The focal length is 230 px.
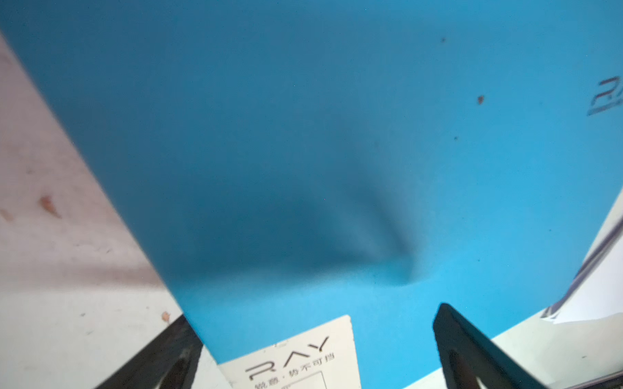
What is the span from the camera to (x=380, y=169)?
0.080 metres

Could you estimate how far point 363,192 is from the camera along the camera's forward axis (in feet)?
0.273

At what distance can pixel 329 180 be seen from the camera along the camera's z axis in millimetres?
80

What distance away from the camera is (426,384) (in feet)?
0.668

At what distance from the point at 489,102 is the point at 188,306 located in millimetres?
125

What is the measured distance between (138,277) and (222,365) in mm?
49

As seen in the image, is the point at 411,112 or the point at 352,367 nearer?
the point at 411,112

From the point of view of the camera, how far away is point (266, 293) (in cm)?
9.0

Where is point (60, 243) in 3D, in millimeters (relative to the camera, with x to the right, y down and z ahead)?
(-90, 16, 84)

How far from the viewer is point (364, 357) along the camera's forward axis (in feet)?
0.400

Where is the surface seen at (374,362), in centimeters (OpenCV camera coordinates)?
(3.5, 8.6, 12.7)

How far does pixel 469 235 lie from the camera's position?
0.101 metres

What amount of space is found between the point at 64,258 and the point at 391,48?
0.132 m

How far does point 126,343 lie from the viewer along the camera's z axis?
0.112 metres

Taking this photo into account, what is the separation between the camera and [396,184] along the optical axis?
0.083 meters

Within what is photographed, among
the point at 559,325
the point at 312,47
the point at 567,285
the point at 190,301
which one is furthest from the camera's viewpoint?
the point at 559,325

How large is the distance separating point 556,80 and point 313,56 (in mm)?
90

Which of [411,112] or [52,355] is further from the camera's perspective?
[52,355]

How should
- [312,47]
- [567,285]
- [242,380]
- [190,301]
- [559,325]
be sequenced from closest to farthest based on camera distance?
1. [312,47]
2. [190,301]
3. [242,380]
4. [567,285]
5. [559,325]

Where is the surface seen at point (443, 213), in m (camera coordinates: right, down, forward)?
(0.054, 0.007, 0.092)

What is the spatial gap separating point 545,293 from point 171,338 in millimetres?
215

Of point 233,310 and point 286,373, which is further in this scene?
point 286,373

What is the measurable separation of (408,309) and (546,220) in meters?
0.080
